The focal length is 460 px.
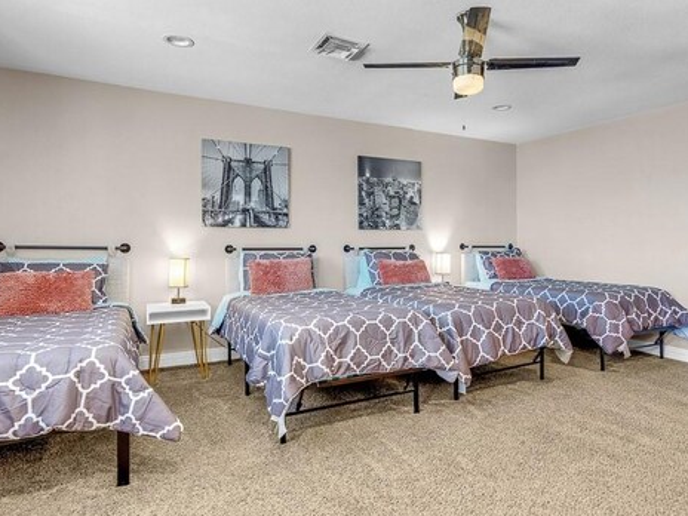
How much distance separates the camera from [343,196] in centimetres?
527

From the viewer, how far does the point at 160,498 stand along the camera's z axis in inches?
86.3

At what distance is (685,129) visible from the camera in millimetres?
4280

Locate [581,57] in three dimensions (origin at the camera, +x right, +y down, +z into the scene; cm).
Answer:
(181, -153, 332)

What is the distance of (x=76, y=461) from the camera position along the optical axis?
261 cm

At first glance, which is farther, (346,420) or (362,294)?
(362,294)

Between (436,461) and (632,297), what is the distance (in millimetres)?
2833

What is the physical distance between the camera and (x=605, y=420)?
2.86 meters

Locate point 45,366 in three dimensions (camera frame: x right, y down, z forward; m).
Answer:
(-1.31, 0.48, 2.17)

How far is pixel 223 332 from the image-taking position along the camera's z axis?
14.2 feet

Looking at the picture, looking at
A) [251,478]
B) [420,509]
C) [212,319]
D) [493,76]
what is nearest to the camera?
[420,509]

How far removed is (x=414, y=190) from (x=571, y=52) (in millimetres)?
2604

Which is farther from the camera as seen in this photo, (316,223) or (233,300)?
(316,223)

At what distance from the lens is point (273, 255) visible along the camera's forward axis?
4770 mm

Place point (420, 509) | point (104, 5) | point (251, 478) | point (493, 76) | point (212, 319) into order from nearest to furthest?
point (420, 509)
point (251, 478)
point (104, 5)
point (493, 76)
point (212, 319)

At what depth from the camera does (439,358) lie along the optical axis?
10.2ft

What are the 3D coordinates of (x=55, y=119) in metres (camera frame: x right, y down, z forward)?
(-2.44, -1.19, 4.19)

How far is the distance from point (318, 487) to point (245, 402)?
1.38 meters

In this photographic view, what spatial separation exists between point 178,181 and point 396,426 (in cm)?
312

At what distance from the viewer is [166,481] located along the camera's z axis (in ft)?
7.71

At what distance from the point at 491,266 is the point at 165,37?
416 centimetres

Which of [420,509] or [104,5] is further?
[104,5]

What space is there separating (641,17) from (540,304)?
84.8 inches
